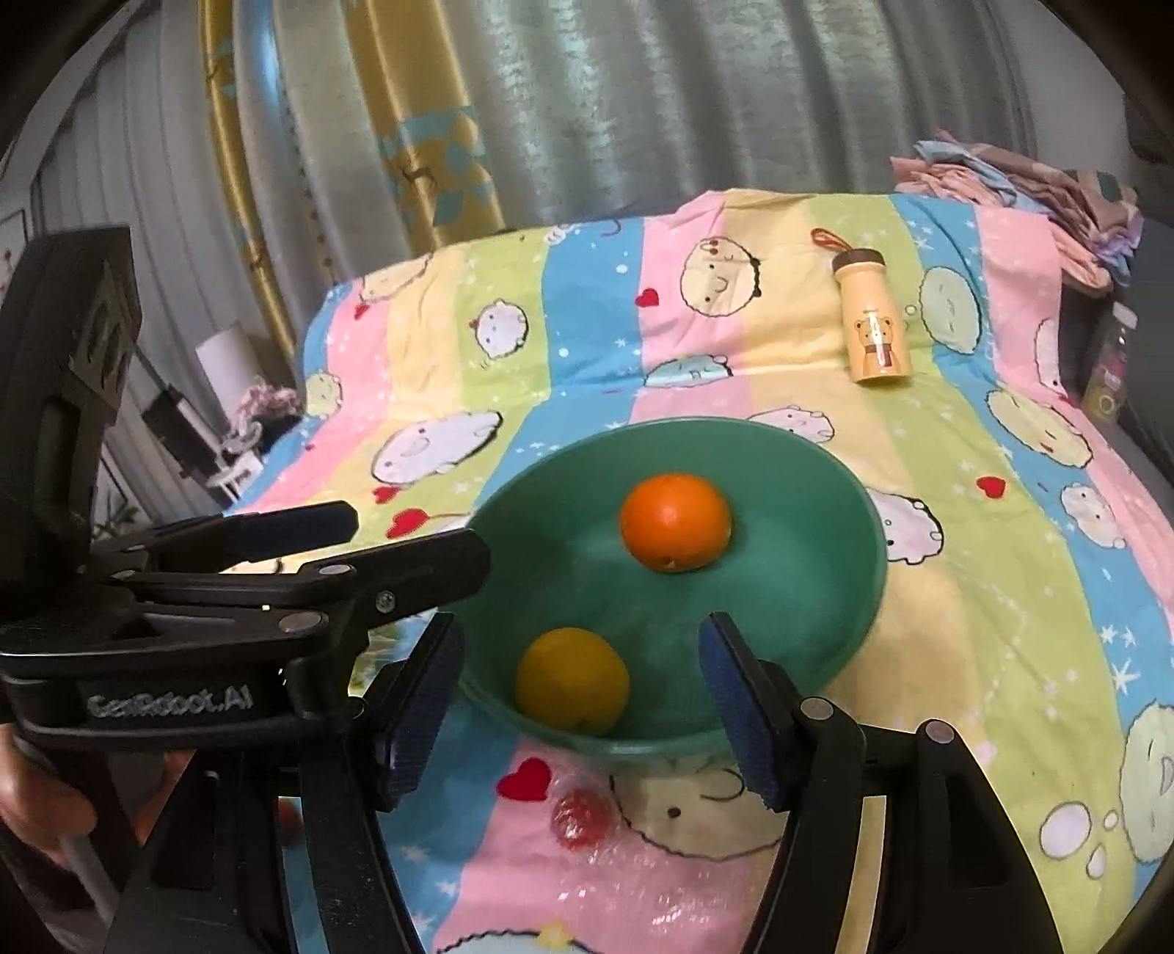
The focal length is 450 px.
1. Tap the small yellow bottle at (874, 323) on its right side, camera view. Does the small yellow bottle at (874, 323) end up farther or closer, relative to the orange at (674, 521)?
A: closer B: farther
A
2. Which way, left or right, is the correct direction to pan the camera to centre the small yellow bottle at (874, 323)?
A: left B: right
B
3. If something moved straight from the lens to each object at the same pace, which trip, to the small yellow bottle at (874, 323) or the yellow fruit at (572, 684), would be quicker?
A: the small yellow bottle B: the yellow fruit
B
